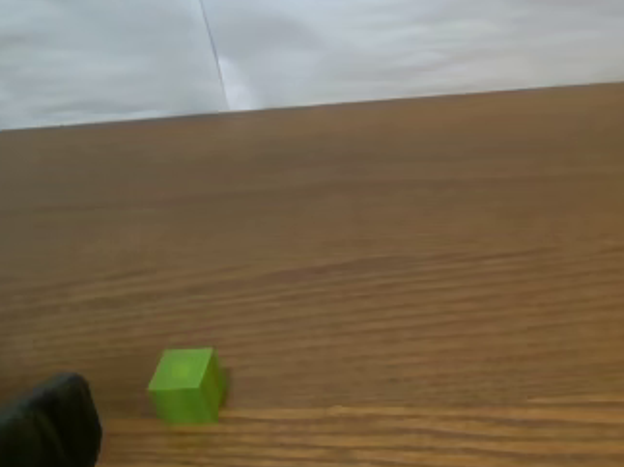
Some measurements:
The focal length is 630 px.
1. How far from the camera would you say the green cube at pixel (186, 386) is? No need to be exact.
Depth: 30 cm.
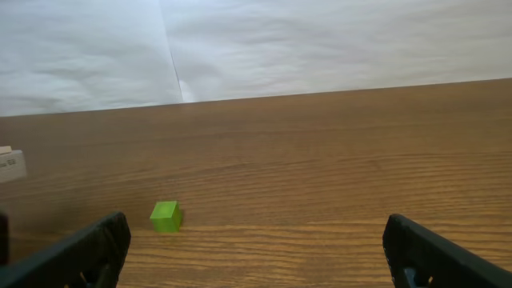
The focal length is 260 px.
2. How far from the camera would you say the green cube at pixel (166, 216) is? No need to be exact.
Depth: 30 cm.
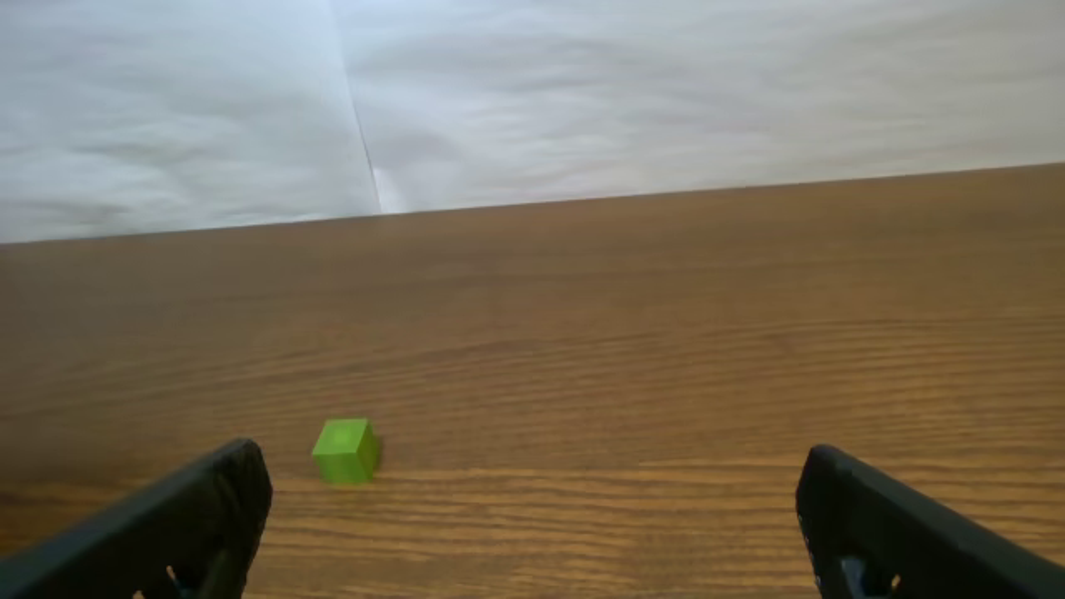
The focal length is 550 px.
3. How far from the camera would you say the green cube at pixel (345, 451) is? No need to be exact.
Depth: 30 cm.
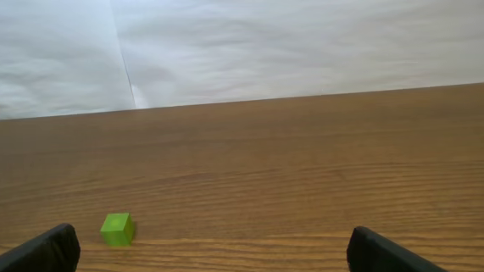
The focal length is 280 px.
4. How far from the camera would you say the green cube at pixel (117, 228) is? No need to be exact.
Depth: 31 cm.
